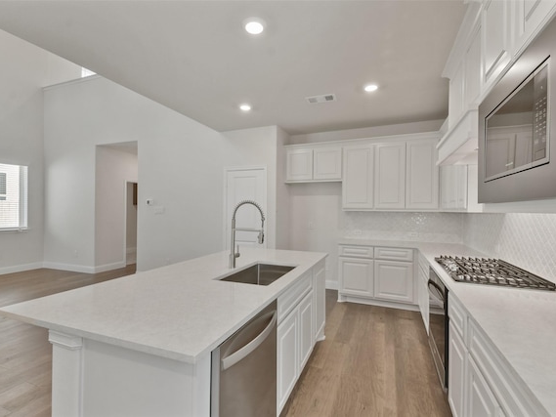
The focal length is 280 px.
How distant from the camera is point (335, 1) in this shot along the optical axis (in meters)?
1.82

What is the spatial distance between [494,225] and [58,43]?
4.25m

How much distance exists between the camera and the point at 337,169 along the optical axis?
4.39 metres

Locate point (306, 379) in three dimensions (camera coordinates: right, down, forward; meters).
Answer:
(0.23, 1.37, 2.21)

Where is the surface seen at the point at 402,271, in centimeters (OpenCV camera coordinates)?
(168, 86, 371)

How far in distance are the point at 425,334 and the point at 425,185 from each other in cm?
194

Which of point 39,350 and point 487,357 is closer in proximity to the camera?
point 487,357

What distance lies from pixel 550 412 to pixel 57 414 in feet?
5.73

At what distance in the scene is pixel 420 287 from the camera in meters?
3.34

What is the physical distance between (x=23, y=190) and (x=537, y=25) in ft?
26.9

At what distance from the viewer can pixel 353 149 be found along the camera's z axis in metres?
4.25

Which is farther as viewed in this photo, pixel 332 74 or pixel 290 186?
pixel 290 186

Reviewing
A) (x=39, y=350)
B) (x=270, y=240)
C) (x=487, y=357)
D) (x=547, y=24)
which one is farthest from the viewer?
(x=270, y=240)

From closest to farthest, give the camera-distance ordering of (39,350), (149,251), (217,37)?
(217,37), (39,350), (149,251)

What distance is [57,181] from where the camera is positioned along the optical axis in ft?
20.5

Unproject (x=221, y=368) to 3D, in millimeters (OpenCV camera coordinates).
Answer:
(-216, 614, 1057)

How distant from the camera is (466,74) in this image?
2.04 metres

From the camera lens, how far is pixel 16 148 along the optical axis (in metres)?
5.85

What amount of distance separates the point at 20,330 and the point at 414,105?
541 cm

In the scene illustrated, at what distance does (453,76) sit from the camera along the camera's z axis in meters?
2.44

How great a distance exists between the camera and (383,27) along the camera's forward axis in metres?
2.07

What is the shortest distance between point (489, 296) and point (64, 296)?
90.8 inches

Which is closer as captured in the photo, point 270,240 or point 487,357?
point 487,357
